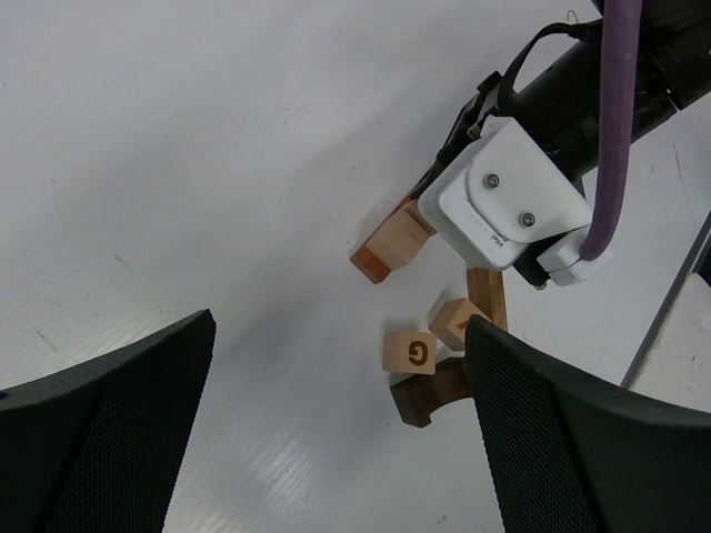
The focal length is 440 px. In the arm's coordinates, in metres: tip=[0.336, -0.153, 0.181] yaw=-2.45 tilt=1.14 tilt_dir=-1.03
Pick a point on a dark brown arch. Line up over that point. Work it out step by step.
Dark brown arch: at (428, 394)
Going straight down, the gripper lands at: (271, 347)
Offset right in the picture ≈ 0.117 m
Offset up in the picture ≈ -0.032 m
Picture right, in the arm's axes = (cos(yaw), sin(yaw)) = (cos(-2.45), sin(-2.45)) = (-0.770, -0.638)
Picture up, in the arm's axes = (-sin(yaw), cos(yaw)) = (0.638, -0.770)
Move = offset right * picture right + offset up * picture up = 0.117 * (-0.770, -0.638) + (-0.032) * (0.638, -0.770) = (-0.111, -0.050) m
Goal = tip + move = (0.336, -0.153) + (-0.111, -0.050) = (0.225, -0.203) m
Distance to move = sqrt((-0.111)^2 + (-0.050)^2) = 0.122 m
Lined up already (within 0.02 m)? 0.122 >= 0.02, so no
